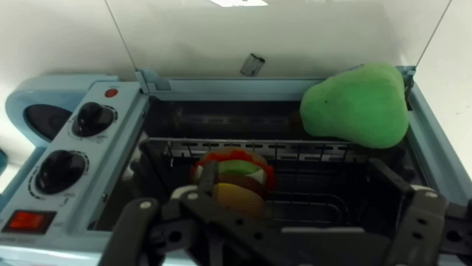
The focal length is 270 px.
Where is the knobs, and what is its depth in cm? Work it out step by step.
Pixel: (61, 171)
Edges: (45, 159), (73, 184)
Size in pixels = √((73 - 45)² + (184 - 159)²) = 38 px
True size ≈ 2.8 cm
Depth = focal length × true size / size in pixels = 270 × 2.8 / 38 = 19.9 cm
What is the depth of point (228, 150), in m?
0.243
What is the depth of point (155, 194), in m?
0.289
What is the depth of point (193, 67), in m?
0.293
